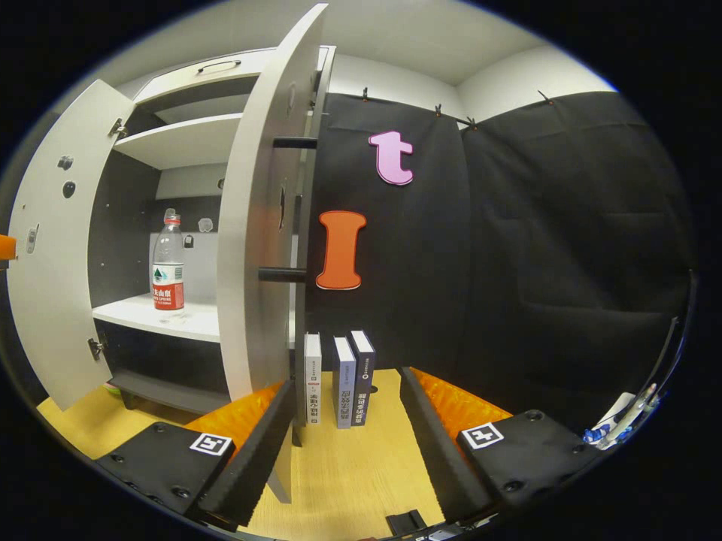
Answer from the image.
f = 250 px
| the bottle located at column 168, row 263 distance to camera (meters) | 0.355 |
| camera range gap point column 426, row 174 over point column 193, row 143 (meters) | 0.567 |
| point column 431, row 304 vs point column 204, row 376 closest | point column 204, row 376 |
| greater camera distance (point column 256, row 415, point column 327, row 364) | point column 327, row 364 |
